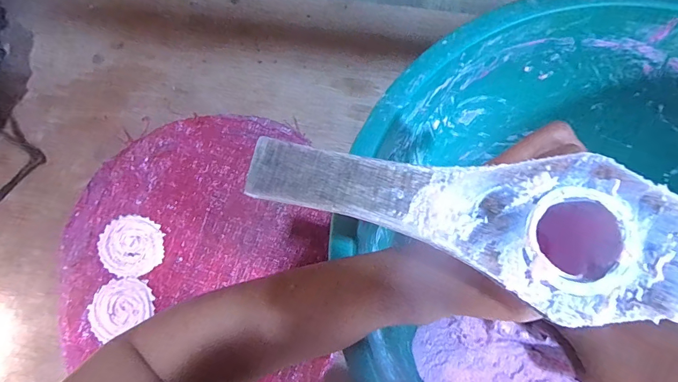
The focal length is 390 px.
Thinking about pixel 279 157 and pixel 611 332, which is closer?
pixel 279 157

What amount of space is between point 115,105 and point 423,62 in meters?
0.434

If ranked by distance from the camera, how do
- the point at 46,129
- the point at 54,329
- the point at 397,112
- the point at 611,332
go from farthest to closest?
the point at 46,129 > the point at 54,329 > the point at 397,112 > the point at 611,332

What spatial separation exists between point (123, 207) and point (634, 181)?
519 millimetres

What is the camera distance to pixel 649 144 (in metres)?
0.449

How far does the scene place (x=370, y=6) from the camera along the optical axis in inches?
22.10

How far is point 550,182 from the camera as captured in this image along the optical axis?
0.549 ft

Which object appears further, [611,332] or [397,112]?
[397,112]

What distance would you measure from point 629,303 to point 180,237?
0.458 meters

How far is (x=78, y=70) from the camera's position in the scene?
549mm

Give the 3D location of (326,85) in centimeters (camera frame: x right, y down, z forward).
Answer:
(-1.8, -14.7, 53.7)

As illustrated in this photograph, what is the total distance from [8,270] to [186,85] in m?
0.330

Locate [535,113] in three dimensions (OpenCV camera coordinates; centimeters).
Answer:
(24.1, -9.5, 47.4)

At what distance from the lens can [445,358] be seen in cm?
38.5

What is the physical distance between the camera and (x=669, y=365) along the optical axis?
0.773 ft

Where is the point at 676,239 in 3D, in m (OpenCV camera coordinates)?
(0.137, 0.020, 0.157)

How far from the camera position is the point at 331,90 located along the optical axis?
53.6 cm

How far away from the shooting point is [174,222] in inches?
19.28

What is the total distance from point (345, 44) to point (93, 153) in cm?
37.4

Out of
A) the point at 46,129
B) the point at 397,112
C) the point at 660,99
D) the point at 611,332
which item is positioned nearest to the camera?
the point at 611,332

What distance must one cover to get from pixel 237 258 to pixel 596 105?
18.24 inches

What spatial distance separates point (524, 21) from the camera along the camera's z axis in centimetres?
33.9
